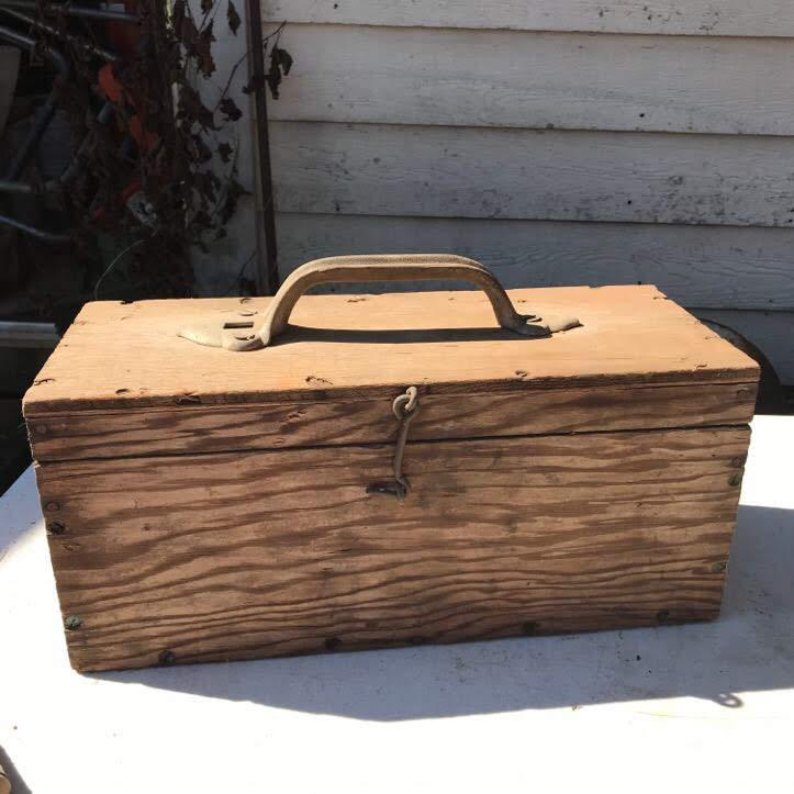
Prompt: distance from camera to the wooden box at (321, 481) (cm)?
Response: Approx. 68.8 cm

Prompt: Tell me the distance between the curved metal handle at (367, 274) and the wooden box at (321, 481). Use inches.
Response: Approx. 4.4 in

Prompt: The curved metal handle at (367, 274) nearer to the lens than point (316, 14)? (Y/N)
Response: Y

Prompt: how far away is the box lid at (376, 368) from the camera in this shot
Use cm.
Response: Approx. 68.5 cm

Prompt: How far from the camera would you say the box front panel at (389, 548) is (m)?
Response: Approx. 0.711 m

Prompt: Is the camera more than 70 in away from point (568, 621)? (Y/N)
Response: N

